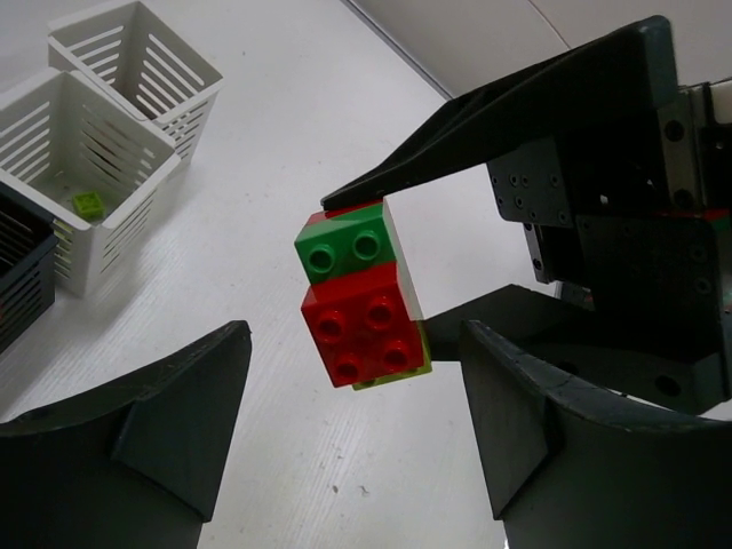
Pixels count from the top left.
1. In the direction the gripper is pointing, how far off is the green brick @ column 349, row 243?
2 centimeters
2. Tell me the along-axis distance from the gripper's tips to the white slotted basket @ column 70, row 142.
19 centimeters
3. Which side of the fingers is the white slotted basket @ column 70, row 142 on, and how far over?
left 20 centimeters
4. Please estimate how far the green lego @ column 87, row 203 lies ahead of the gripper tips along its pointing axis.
17 centimeters
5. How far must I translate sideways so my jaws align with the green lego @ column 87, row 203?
left 20 centimeters
